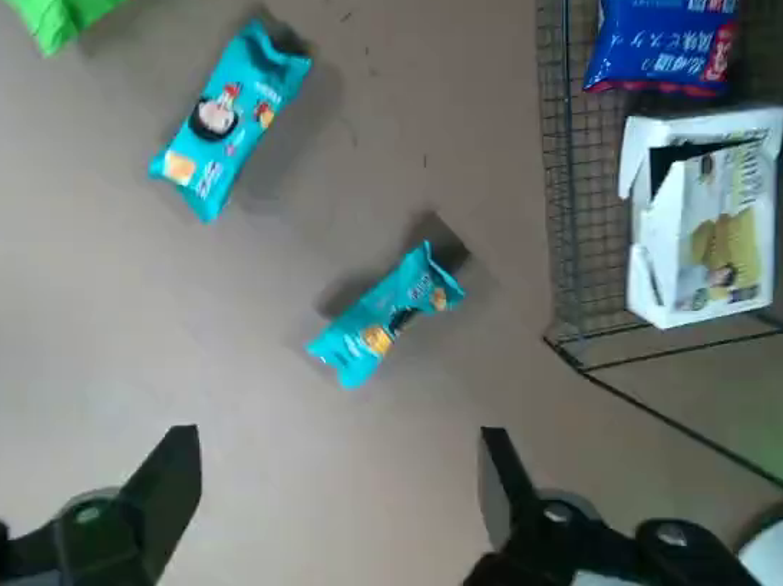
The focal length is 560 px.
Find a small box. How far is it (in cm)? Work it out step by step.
Pixel: (699, 217)
Edge pixels: (701, 114), (712, 319)
Apparent span = √((712 − 701)² + (319 − 114)²) = 205 px
Actual span ≈ 15.6 cm
Distance = focal length × actual span ÷ apparent span = 560 × 15.6 ÷ 205 = 42.6 cm
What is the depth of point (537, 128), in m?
0.425
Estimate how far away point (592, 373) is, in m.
0.482
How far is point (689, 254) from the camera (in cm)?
39.6
